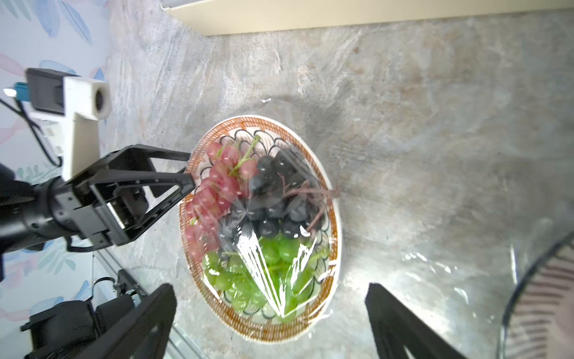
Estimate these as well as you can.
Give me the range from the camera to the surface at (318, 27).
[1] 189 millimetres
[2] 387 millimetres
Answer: 1
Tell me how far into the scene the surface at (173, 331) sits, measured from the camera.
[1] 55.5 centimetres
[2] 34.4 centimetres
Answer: 2
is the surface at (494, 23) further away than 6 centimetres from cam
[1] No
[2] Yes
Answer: 2
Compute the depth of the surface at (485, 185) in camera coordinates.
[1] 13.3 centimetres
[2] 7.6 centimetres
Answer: 1
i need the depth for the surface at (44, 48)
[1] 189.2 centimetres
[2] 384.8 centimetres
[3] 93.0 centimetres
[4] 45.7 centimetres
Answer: 4
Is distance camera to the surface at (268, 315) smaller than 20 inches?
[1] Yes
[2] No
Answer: 1
